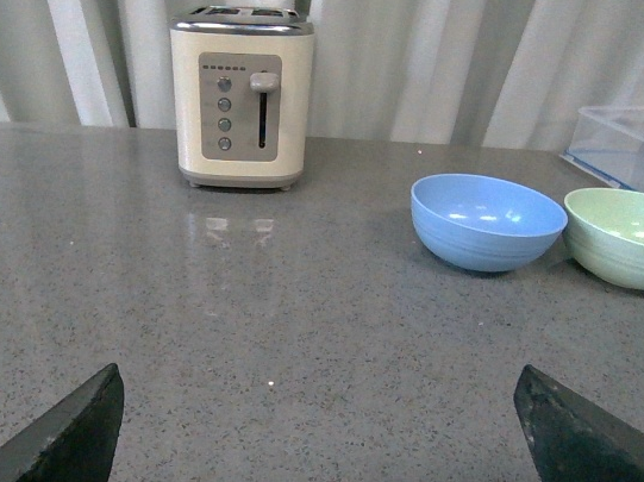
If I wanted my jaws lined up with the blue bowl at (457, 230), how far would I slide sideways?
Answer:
right: 14.4 cm
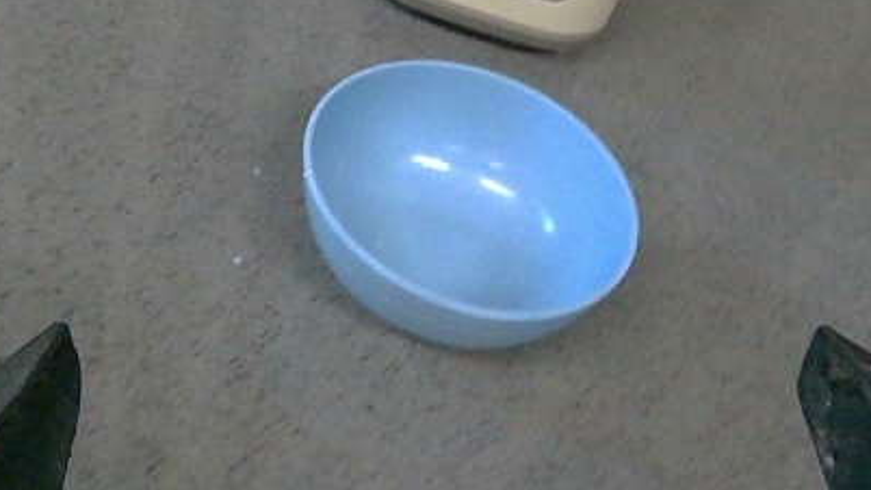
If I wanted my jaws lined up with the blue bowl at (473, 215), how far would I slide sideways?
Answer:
right: 4.6 cm
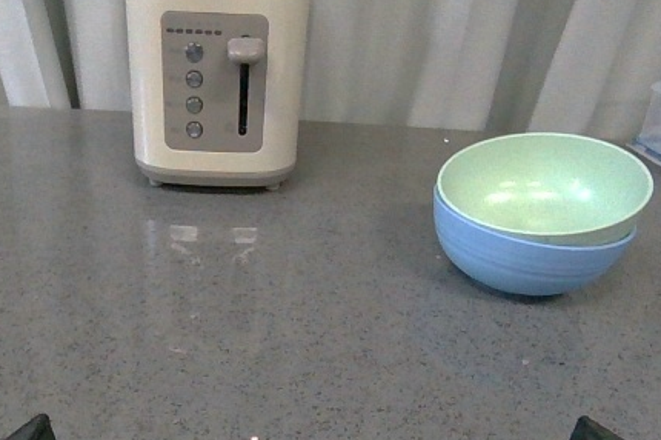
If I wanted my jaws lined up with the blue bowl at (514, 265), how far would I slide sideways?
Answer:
right: 15.8 cm
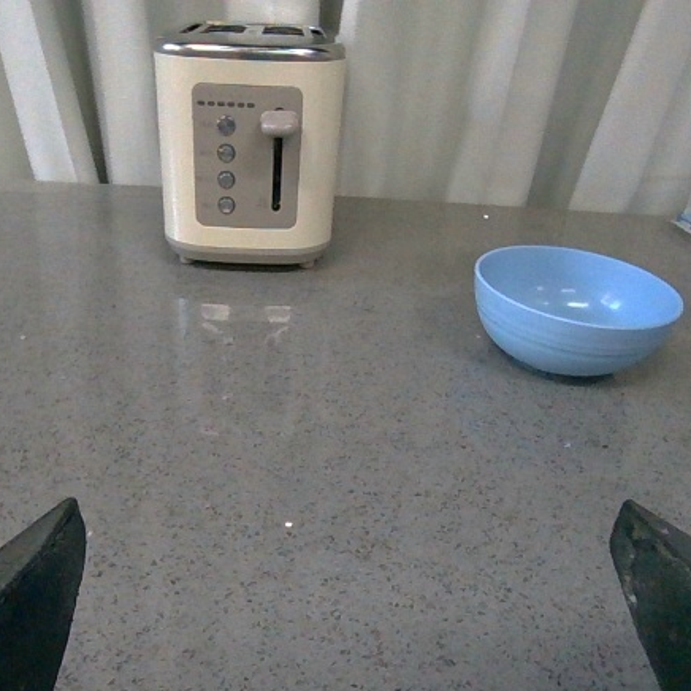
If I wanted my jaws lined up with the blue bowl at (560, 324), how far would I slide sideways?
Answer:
right: 15.5 cm
